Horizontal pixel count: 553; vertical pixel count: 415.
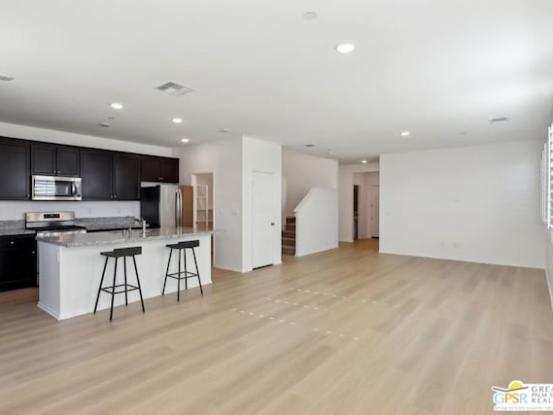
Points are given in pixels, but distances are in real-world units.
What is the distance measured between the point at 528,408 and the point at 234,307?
3.10 meters

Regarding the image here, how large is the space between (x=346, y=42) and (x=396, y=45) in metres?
0.43

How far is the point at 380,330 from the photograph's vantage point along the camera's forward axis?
3627 mm

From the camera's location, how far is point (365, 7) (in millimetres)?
2241

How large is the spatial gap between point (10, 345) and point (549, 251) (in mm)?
7502

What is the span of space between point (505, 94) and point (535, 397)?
3.39 meters

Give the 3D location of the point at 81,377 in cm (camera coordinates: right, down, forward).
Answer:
(-158, 137, 261)

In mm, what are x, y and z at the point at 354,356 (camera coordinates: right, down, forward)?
(715, 1371, 3036)

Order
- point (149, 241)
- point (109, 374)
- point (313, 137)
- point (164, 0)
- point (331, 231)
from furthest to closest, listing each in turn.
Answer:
1. point (331, 231)
2. point (313, 137)
3. point (149, 241)
4. point (109, 374)
5. point (164, 0)

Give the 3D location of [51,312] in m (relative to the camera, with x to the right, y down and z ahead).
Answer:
(-2.85, 1.32, 4.08)

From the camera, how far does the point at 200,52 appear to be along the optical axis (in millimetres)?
2915

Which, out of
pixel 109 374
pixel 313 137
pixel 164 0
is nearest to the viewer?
pixel 164 0

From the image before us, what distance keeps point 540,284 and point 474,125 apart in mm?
2962

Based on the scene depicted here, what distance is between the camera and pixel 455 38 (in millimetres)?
2681

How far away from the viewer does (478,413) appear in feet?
7.34

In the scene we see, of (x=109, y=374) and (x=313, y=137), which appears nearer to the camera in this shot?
(x=109, y=374)

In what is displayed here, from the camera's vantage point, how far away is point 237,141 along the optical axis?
6587mm

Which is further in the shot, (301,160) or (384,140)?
(301,160)

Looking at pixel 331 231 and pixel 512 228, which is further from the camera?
pixel 331 231

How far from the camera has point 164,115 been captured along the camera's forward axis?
4.96m

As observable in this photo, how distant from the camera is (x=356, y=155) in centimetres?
926

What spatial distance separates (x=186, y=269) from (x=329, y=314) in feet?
8.12

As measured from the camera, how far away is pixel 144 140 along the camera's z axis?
22.9ft
